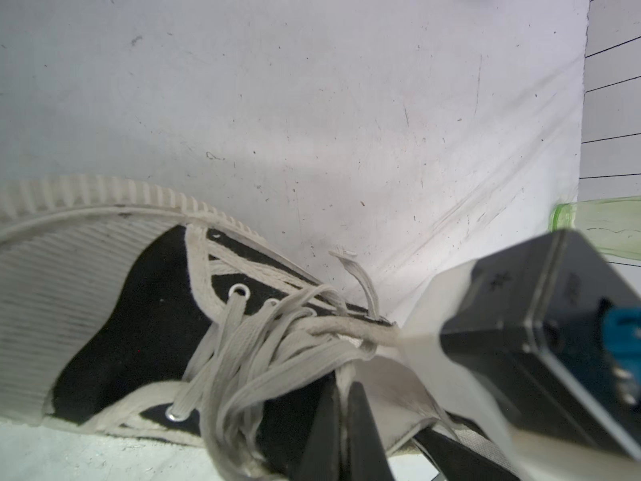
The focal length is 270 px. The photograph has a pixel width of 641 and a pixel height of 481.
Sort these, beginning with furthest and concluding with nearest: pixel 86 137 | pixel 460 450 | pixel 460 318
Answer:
pixel 86 137
pixel 460 450
pixel 460 318

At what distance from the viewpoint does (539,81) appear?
32.8cm

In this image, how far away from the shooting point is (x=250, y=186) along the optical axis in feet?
0.581

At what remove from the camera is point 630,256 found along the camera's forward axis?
0.301m

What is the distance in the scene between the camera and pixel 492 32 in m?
0.274

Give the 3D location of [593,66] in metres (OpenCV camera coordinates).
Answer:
(0.462, -0.277, 0.428)

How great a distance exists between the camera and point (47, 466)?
0.147m

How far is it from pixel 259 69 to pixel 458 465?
0.728 ft

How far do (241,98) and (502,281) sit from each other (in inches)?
6.58

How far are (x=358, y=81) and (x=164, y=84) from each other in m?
0.132

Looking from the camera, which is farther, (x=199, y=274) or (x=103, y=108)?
(x=103, y=108)

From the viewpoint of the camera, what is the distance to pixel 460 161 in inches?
10.71

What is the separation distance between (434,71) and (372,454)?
28.0cm

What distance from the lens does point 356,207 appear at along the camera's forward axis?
0.713ft

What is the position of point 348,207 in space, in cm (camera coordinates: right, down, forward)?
(2.3, -2.5, 21.4)

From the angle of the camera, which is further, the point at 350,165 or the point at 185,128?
the point at 350,165

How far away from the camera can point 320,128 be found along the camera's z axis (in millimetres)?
196

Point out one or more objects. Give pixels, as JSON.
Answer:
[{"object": "shoe", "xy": [141, 317]}, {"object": "laces", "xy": [259, 346]}]
